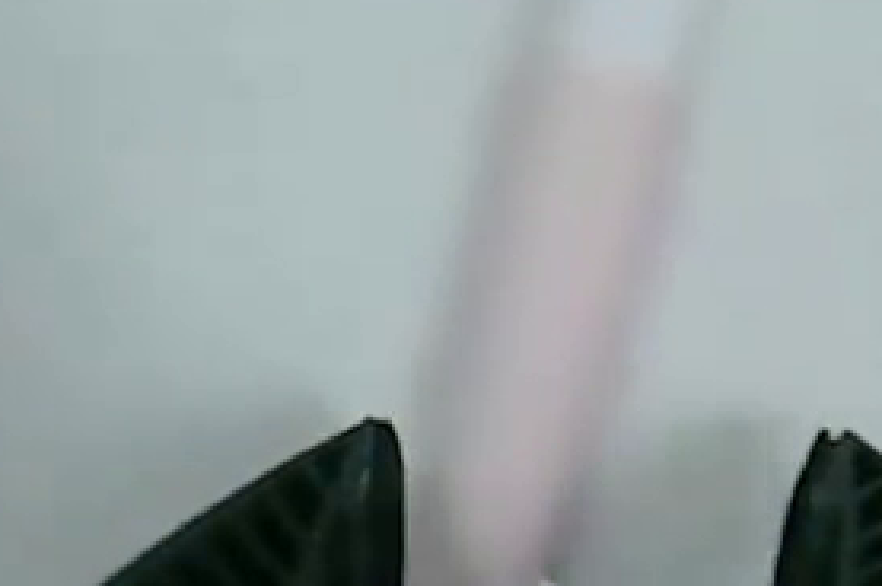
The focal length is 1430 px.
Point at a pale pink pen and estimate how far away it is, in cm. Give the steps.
Location: (577, 189)
Edge pixels: (456, 299), (628, 347)
Span in the image = sqrt((628 - 456)**2 + (347 - 299)**2) = 179 px
Physical span ~ 1.8 cm
Distance from the camera = focal length * physical span / span in the image = 1430 * 1.8 / 179 = 14.4 cm
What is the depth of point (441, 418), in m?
0.15
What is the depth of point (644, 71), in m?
0.14
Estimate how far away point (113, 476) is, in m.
0.16
